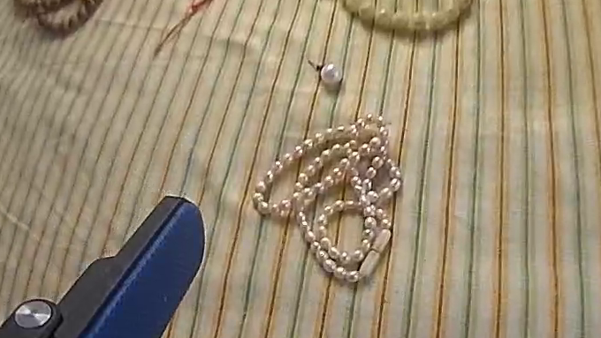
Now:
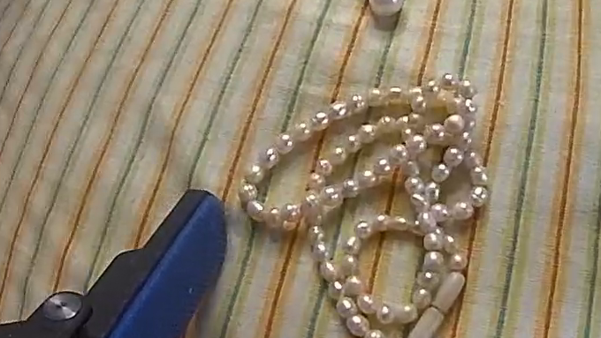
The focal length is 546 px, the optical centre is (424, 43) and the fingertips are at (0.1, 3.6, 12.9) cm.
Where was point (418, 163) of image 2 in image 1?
[357, 168]
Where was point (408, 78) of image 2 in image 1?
[348, 120]
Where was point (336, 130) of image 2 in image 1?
[307, 155]
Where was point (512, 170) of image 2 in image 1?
[415, 167]
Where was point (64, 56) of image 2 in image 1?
[125, 131]
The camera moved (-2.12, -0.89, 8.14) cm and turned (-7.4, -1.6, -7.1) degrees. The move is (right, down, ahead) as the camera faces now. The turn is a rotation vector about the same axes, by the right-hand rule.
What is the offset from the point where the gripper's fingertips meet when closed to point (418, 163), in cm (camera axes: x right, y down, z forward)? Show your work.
Match in image 1: (357, 168)
Lens distortion: small
Corrected for the turn = (357, 168) rotated by (7.4, 1.6, 7.1) degrees = (363, 87)
Disparity in y = 87 - 163 = -76 px
Pixels from centre = 87 - 43 = 44 px
Depth = (focal length * move down - pixels from centre * move ahead) / disparity = (546 * (-0.89) - 44 * 8.14) / (-76) = (-485.94 - 358.16) / (-76) = -844.1 / (-76) = 11.1 cm
Right of the camera = (x - centre x) * depth / focal length = (418 - 424) * 11.1 / 546 = -0.1 cm
Down from the camera = (y - centre y) * depth / focal length = (163 - 43) * 11.1 / 546 = 2.4 cm
Offset = (right, down, depth) - fingertips = (-0.1, 2.4, 11.1) - (0.1, 3.6, 12.9) = (-0.2, -1.2, -1.8) cm
Would the fingertips close on that exact spot? maybe
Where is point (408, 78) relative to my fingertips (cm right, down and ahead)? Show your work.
Match in image 1: (348, 120)
Lens distortion: small
Corrected for the turn = (348, 120) rotated by (7.4, 1.6, 7.1) degrees = (360, 40)
Disparity in x = 360 - 408 = -48 px
Pixels from centre = 360 - 424 = -64 px
Depth = (focal length * move right - pixels from centre * move ahead) / disparity = (546 * (-2.12) - (-64) * 8.14) / (-48) = (-1157.52 - (-520.96)) / (-48) = -636.56 / (-48) = 13.3 cm
Right of the camera = (x - centre x) * depth / focal length = (408 - 424) * 13.3 / 546 = -0.4 cm
Down from the camera = (y - centre y) * depth / focal length = (78 - 43) * 13.3 / 546 = 0.9 cm
Offset = (right, down, depth) - fingertips = (-0.4, 0.9, 13.3) - (0.1, 3.6, 12.9) = (-0.5, -2.7, 0.4) cm
Would the fingertips close on that exact spot? no
